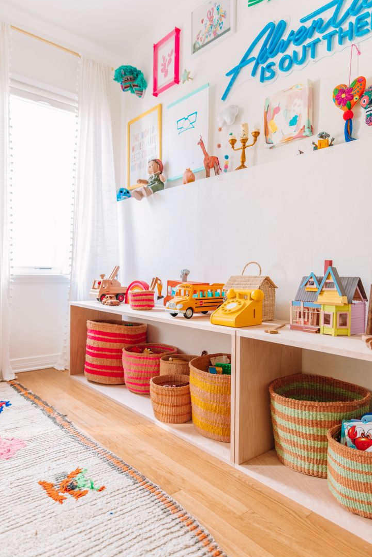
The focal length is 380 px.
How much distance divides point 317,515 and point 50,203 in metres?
2.47

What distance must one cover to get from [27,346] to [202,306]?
151 cm

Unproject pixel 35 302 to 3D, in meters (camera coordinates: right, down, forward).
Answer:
(-1.05, 0.16, 2.63)

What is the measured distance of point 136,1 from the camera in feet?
7.82

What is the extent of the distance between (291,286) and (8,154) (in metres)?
1.93

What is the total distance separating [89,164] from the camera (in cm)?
272

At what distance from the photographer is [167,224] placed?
7.62 feet

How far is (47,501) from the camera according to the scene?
1.13m

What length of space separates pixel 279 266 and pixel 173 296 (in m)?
0.58

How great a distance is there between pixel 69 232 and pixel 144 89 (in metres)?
1.16

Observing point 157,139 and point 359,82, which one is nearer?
point 359,82

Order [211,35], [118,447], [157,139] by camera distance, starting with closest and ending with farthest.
[118,447] < [211,35] < [157,139]

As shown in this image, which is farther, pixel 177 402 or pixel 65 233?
pixel 65 233

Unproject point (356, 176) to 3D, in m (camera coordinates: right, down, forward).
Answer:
(0.63, -0.37, 1.39)

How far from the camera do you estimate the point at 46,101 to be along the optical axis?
2658 mm

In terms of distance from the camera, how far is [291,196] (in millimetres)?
1616

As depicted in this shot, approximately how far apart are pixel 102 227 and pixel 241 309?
5.41ft

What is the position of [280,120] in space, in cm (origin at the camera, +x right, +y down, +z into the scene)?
(44, -73, 173)

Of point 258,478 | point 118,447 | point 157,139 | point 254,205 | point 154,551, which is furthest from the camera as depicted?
point 157,139

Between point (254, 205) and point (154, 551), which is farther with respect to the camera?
point (254, 205)

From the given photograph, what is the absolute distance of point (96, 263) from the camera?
272 cm

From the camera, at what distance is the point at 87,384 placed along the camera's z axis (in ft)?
7.33

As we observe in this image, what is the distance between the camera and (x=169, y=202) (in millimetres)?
2306
